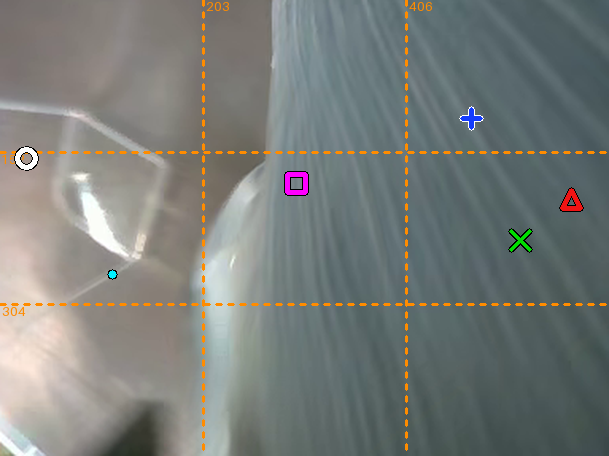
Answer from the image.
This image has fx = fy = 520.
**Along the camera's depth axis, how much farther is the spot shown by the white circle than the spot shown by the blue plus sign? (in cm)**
It's 11.9 centimeters farther away.

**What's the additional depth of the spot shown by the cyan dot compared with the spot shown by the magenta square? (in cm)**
It's 8.2 centimeters farther away.

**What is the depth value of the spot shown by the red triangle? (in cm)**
The depth is 22.0 centimeters.

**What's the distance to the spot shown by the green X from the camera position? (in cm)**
It's 22.6 centimeters away.

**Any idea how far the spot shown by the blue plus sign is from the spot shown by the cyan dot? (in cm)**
Estimated: 24.1 centimeters.

